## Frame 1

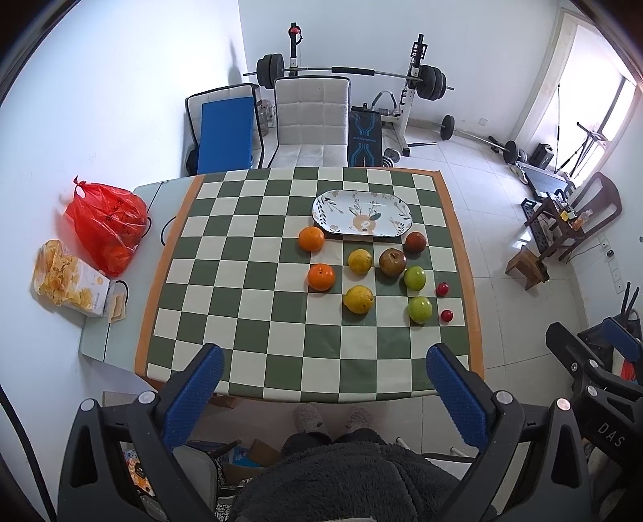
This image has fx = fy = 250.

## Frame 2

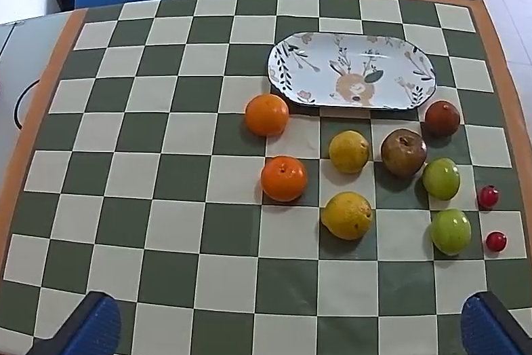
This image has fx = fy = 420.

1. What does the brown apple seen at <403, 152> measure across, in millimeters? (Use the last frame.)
about 65 mm
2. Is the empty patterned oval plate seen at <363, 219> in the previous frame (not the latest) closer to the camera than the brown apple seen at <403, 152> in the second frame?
nope
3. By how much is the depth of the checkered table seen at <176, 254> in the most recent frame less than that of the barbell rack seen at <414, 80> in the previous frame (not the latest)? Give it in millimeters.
896 mm
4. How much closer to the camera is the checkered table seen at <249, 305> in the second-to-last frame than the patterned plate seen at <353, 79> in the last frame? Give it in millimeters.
105 mm
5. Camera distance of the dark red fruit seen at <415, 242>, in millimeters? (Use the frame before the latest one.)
about 571 mm
